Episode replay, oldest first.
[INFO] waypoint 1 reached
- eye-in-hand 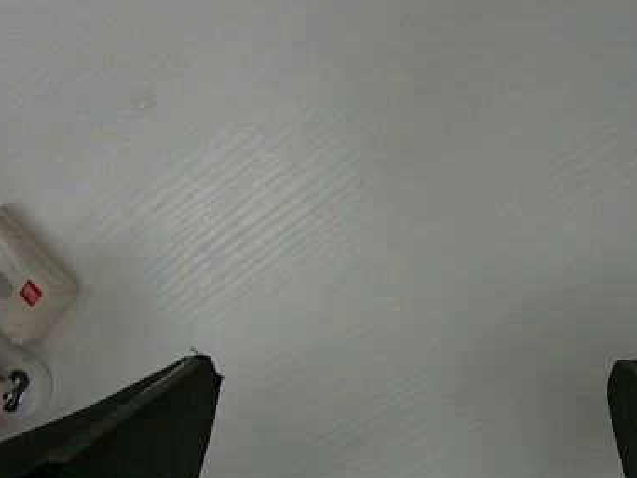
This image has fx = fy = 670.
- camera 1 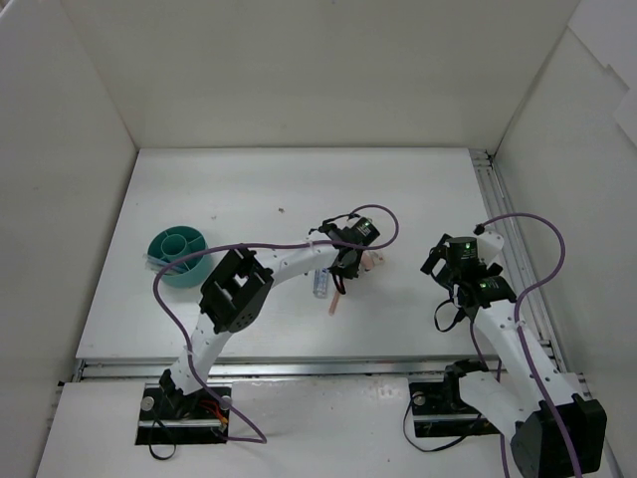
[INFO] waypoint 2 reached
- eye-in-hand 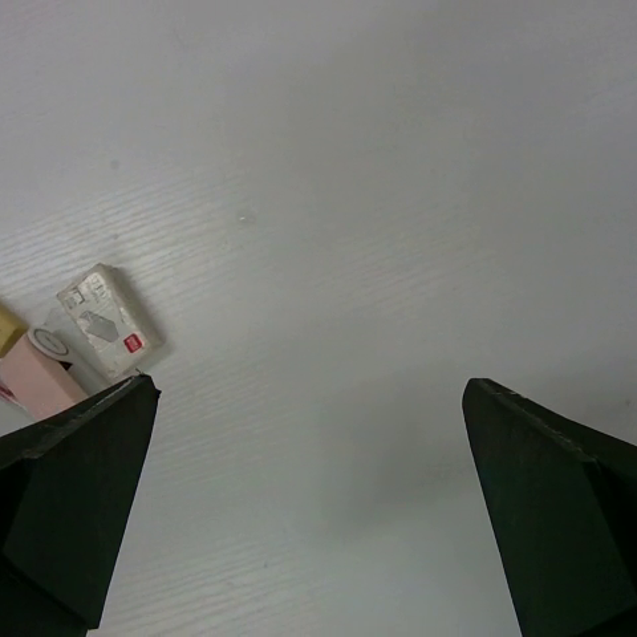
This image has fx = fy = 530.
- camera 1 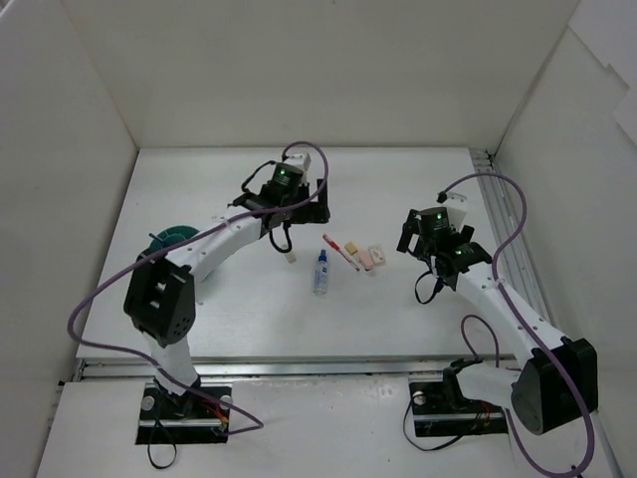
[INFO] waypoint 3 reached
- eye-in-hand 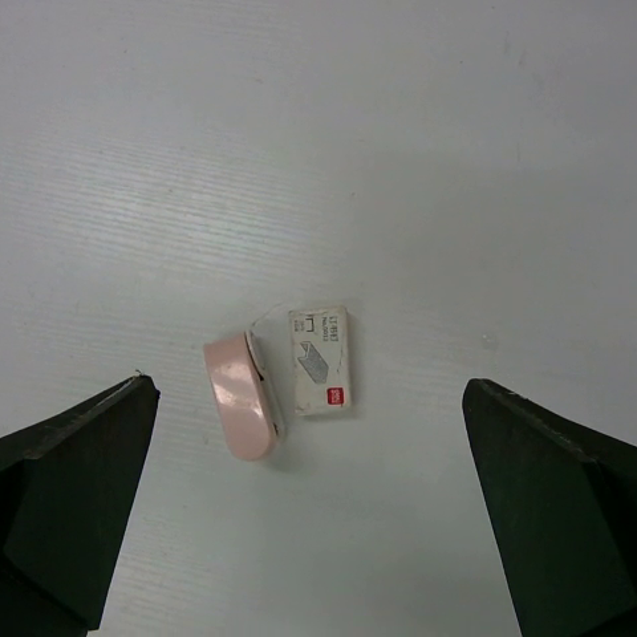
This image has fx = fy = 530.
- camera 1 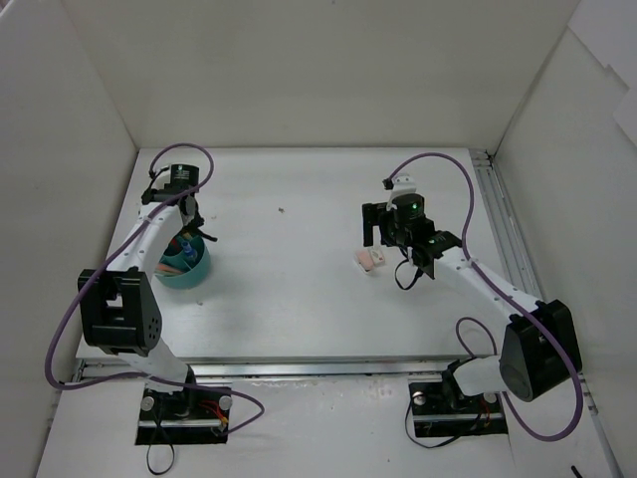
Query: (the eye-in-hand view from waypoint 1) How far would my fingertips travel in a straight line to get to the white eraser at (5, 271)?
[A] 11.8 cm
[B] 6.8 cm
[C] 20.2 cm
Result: C
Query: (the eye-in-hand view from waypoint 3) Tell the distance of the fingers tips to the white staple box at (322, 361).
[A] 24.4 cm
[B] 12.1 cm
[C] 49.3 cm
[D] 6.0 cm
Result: B
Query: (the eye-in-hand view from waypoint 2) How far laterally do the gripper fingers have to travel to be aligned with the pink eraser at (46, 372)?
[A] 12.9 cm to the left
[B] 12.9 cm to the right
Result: A
